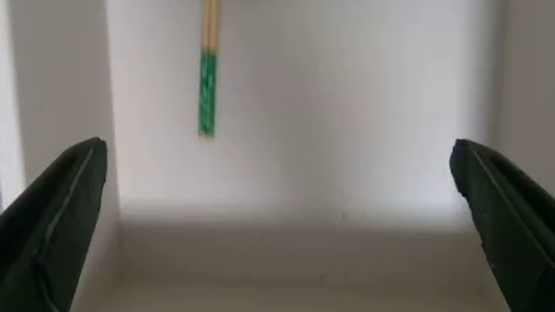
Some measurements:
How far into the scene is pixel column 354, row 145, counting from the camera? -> Approximately 16.1 inches.
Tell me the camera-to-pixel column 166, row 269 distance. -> Roughly 16.7 inches from the viewpoint.
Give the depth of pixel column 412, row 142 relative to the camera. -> 15.9 inches or so.
